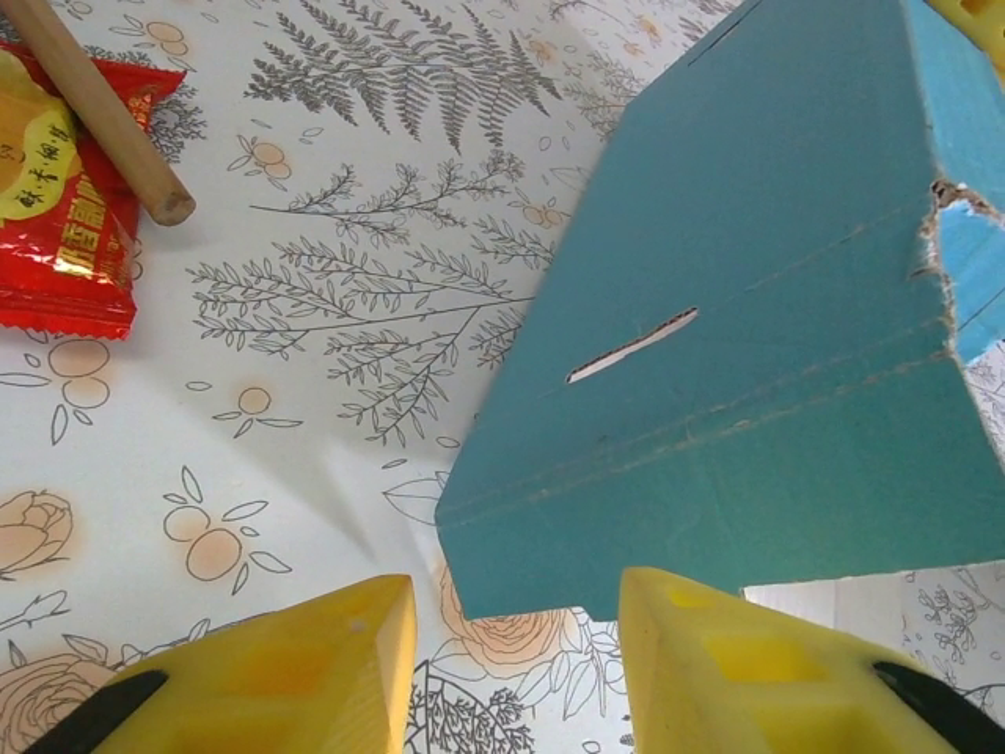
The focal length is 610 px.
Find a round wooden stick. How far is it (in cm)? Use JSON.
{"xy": [102, 110], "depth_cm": 16.4}
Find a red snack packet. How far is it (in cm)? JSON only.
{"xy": [63, 206], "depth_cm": 14.9}
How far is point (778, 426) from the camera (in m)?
0.097
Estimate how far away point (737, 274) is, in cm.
12.3
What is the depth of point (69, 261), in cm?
14.4
